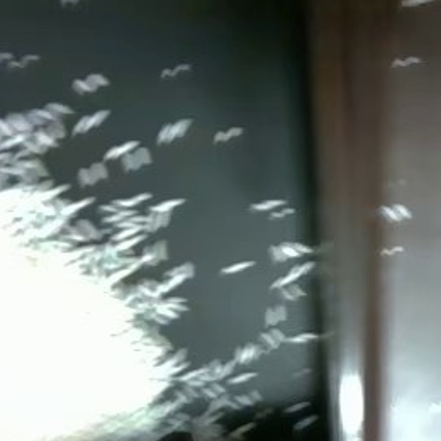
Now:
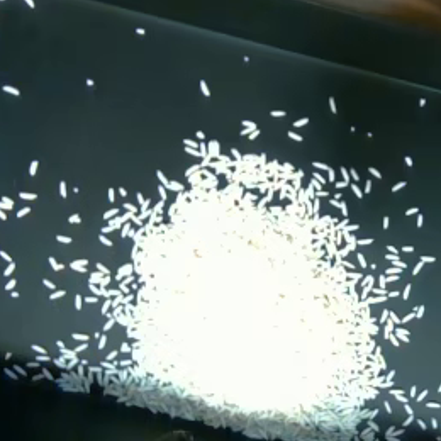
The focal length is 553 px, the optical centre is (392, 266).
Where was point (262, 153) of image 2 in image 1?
out of view
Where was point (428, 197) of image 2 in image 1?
[141, 125]
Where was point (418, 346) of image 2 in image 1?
[201, 313]
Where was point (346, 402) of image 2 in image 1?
[134, 405]
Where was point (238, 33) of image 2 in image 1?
out of view
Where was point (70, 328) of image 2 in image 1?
out of view
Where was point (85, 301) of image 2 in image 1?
out of view
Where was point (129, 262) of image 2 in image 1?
out of view
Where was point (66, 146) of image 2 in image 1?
out of view
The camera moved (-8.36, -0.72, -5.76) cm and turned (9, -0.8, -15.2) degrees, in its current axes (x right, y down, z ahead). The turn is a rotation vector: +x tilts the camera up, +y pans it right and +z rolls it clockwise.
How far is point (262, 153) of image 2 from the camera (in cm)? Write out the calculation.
In image 1: out of view, so can't triangulate
Estimated depth ≈ 23.7 cm
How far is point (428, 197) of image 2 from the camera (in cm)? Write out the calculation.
In image 1: (141, 125)
Lens distortion: small
With the camera's turn undone = (141, 125) rotated by (-9, 0.8, 15.2) degrees = (191, 157)
Parallax in x = 191 - 428 = -237 px
Pixels from centre = 191 - 392 = -201 px
Depth = (focal length * move right - pixels from centre * move ahead) / parallax = (553 * (-8.36) - (-201) * (-5.76)) / (-237) = (-4623.08 - 1157.76) / (-237) = -5780.84 / (-237) = 24.4 cm
